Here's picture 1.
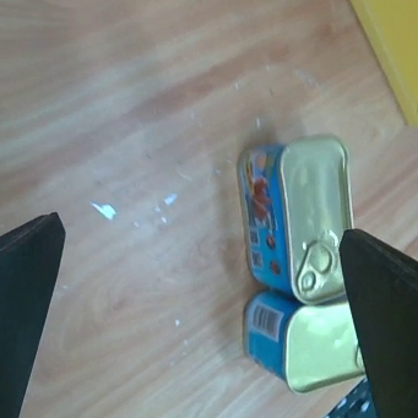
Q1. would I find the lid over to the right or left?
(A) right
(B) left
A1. A

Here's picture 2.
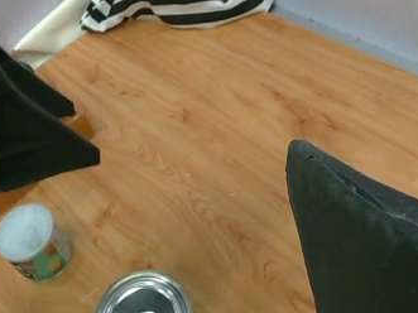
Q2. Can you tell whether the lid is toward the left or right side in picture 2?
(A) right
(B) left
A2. B

